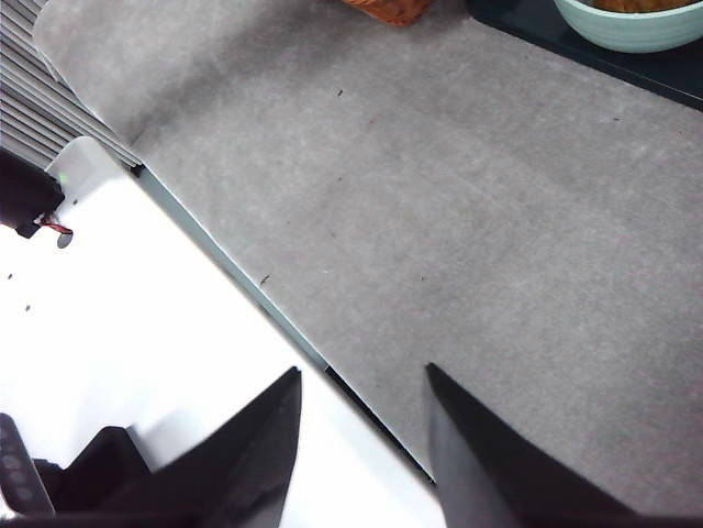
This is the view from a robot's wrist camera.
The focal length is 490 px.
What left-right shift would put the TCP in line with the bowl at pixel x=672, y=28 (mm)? right: 156 millimetres
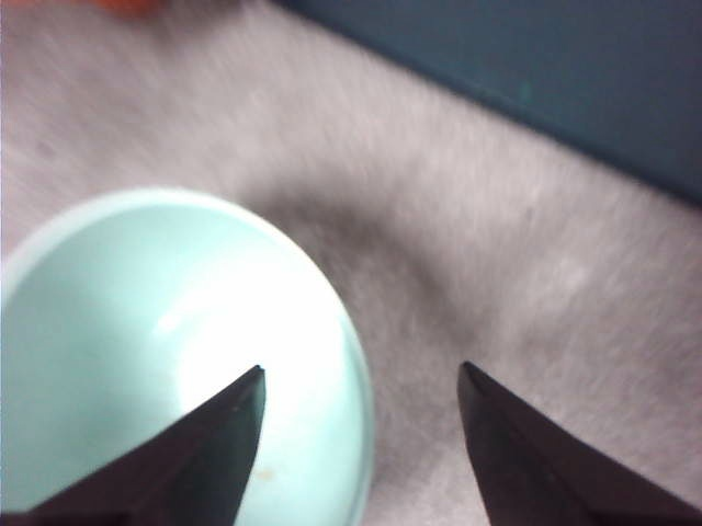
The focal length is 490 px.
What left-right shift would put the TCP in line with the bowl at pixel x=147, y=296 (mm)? left: 75 millimetres
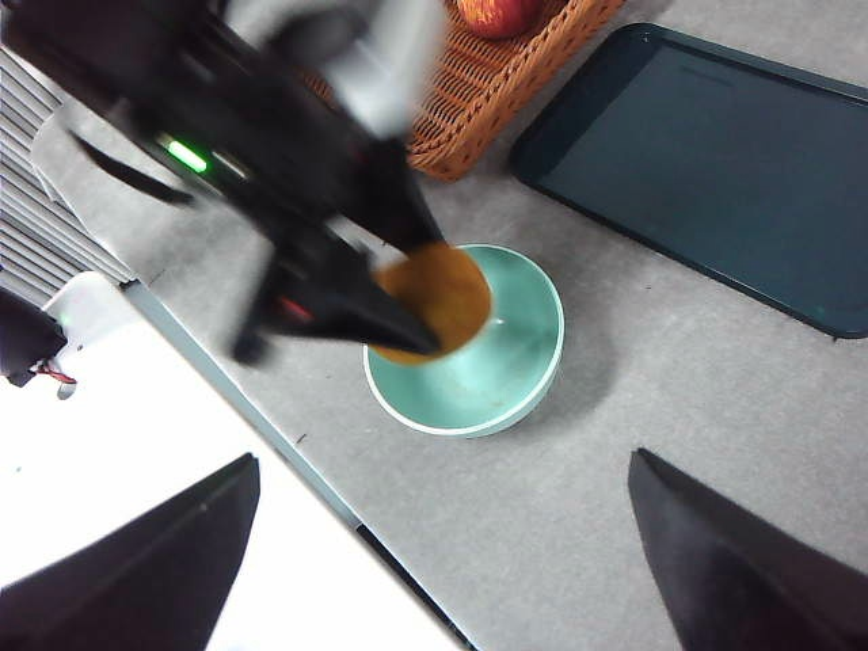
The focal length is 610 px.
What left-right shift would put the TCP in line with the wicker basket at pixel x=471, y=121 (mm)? right: 17 millimetres
